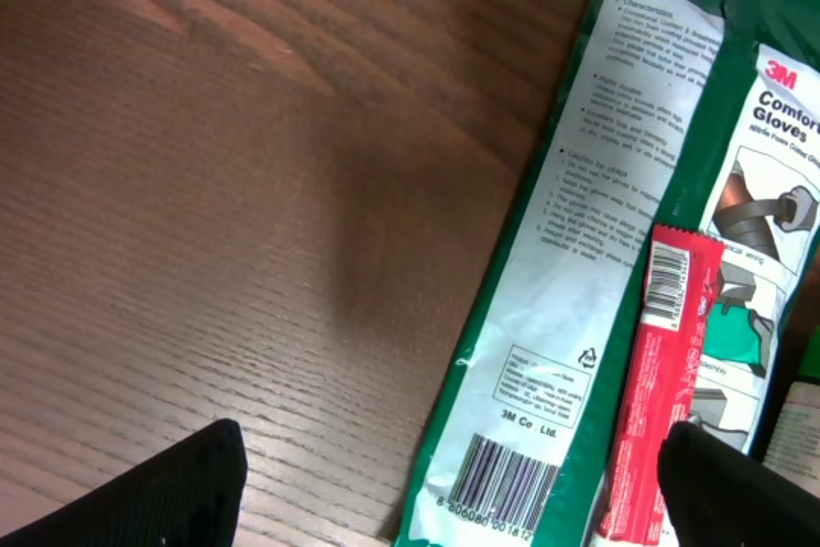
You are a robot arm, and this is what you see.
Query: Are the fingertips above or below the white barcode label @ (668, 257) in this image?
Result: below
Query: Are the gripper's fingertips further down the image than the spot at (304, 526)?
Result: no
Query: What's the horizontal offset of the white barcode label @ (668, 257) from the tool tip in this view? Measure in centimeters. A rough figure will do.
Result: right by 9 centimetres
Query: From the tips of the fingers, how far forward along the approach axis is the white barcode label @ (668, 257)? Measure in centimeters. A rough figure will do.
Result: 11 centimetres
